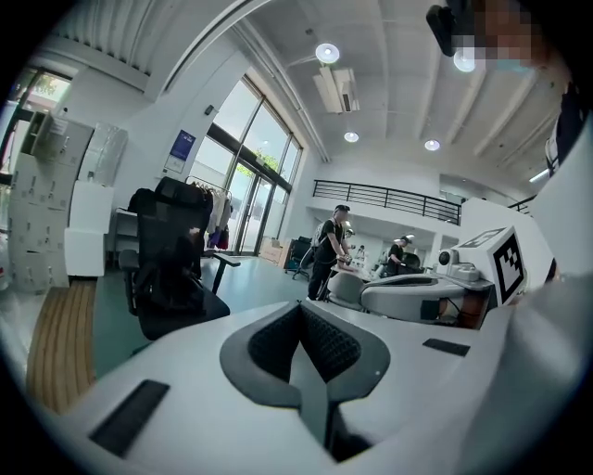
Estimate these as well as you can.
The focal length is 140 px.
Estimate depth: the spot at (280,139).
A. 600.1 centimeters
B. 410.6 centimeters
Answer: B
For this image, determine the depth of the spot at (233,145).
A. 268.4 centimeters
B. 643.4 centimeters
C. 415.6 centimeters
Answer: A
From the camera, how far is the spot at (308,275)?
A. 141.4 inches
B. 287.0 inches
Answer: A
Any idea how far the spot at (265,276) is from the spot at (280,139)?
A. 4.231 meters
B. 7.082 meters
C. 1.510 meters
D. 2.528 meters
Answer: A
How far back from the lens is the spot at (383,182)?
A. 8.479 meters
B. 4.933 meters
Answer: B
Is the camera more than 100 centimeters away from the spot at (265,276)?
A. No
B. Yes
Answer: B
